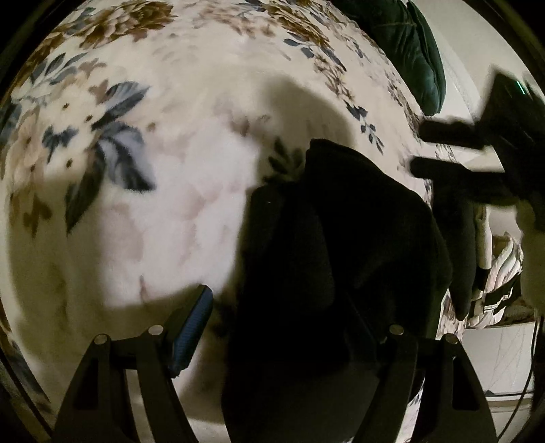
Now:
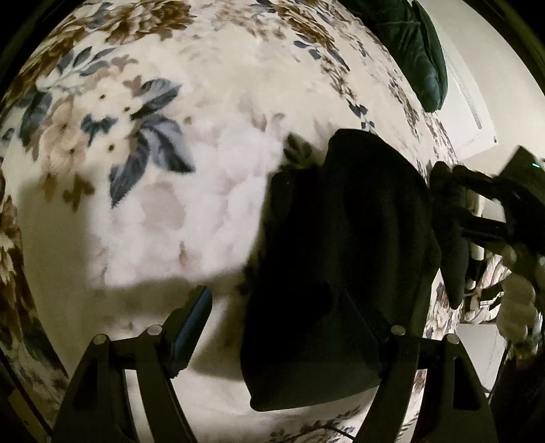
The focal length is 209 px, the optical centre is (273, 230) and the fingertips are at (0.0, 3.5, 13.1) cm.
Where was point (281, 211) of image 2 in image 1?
[262, 238]
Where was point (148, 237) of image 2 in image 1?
[104, 270]
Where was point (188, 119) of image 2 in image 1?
[152, 126]
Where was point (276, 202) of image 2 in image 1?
[255, 226]
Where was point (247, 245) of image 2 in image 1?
[221, 279]
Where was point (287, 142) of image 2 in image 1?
[274, 148]
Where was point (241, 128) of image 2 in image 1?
[215, 134]
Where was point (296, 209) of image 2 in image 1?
[282, 231]
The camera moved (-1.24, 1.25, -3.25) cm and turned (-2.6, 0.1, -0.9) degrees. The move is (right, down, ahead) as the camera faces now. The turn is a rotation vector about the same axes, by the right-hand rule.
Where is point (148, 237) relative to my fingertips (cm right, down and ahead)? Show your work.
Match in image 1: (104, 270)
Lens distortion: too large to triangulate
Estimated depth ≈ 12.0 cm
Right of the camera ≈ -8.2 cm
Down from the camera ≈ 0.4 cm
Offset = (right, down, depth) - fingertips = (-8.2, 0.4, 12.0) - (0.0, 3.5, 13.1) = (-8.2, -3.1, -1.1) cm
Between the fingers? no
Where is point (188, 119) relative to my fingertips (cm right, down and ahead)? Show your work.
Match in image 1: (152, 126)
Lens distortion: too large to triangulate
Estimated depth ≈ 14.0 cm
Right of the camera ≈ -6.8 cm
Down from the camera ≈ -8.8 cm
Offset = (right, down, depth) - fingertips = (-6.8, -8.8, 14.0) - (0.0, 3.5, 13.1) = (-6.8, -12.3, 0.9) cm
Between the fingers? no
